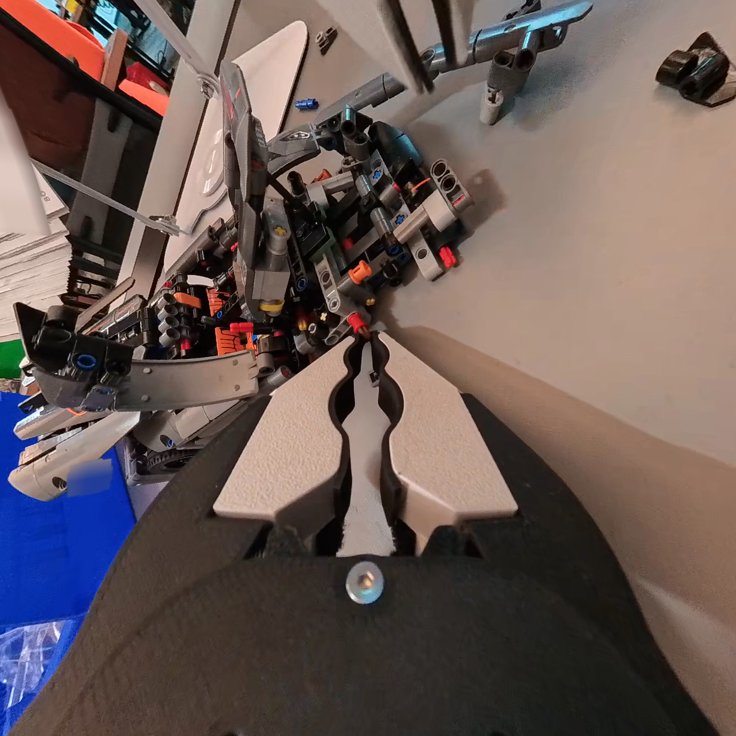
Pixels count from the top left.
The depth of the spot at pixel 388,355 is 4 in.
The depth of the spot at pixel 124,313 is 7 in.
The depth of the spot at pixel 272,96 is 10 in.
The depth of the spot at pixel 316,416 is 3 in.
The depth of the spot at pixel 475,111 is 6 in.
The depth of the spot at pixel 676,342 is 4 in.
